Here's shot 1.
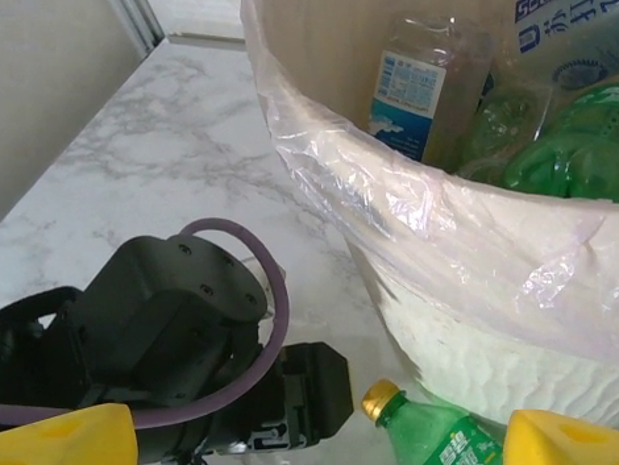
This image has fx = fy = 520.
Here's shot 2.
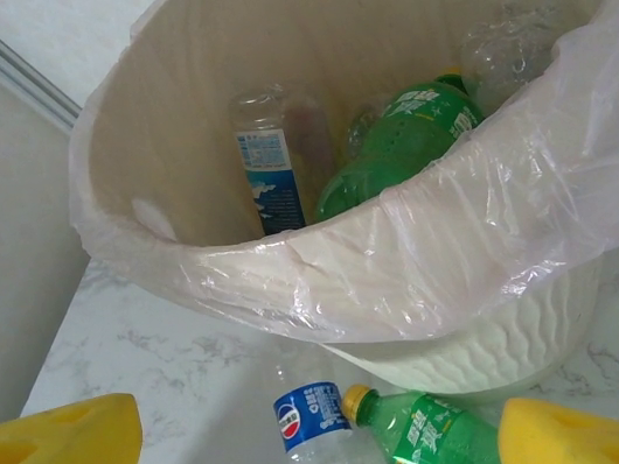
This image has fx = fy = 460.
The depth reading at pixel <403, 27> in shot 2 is 34.0 cm.
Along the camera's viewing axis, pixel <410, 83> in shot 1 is 28.5 cm out.
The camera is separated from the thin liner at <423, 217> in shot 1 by 14.2 cm.
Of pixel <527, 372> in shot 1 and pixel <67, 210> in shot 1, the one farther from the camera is pixel <67, 210> in shot 1.
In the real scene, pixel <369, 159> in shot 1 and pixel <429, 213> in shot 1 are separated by 2.3 cm, point to point.
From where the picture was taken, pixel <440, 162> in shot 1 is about 32.1 cm away.
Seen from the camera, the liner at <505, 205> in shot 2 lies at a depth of 12.1 cm.
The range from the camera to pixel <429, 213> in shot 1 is 14.1 cm.
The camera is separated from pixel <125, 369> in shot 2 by 57.6 cm.
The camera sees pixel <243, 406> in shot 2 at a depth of 46.4 cm.
